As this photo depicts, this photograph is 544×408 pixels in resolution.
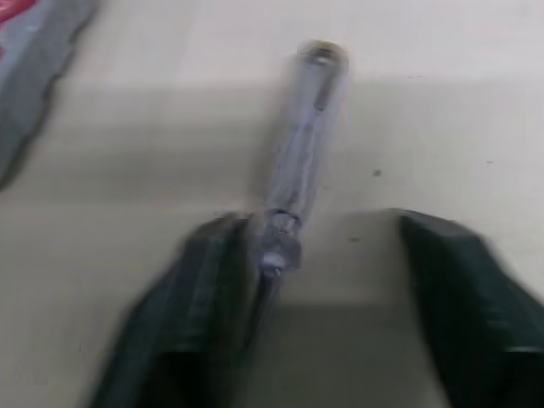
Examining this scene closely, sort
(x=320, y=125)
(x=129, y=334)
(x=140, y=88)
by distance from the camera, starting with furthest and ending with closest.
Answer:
(x=140, y=88) → (x=320, y=125) → (x=129, y=334)

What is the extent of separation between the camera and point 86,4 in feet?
0.46

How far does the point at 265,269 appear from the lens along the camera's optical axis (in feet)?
0.32

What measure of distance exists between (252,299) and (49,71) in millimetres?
97

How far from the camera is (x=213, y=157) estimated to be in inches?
4.75

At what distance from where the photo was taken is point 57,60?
13.1 cm

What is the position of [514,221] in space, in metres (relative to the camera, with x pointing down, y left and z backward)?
(0.005, -0.065, -0.106)

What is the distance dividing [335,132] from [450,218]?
0.04m

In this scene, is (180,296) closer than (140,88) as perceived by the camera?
Yes

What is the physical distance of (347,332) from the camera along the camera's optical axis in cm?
9.2

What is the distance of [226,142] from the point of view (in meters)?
0.12

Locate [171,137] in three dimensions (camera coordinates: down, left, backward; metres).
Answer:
(-0.021, 0.031, -0.127)

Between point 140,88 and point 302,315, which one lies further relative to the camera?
point 140,88

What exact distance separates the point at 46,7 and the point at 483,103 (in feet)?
0.46

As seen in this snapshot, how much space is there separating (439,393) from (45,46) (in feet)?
0.47

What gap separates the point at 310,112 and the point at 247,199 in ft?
0.10

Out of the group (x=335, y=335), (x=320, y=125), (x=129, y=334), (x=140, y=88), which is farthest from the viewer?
(x=140, y=88)

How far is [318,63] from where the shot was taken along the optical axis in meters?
0.12

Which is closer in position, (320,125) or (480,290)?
(480,290)

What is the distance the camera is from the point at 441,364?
0.08 meters

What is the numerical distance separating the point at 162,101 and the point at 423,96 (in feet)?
0.28

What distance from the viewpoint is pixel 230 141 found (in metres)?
0.12

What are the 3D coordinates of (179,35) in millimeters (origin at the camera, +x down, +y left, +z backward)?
(-61, 34, -148)
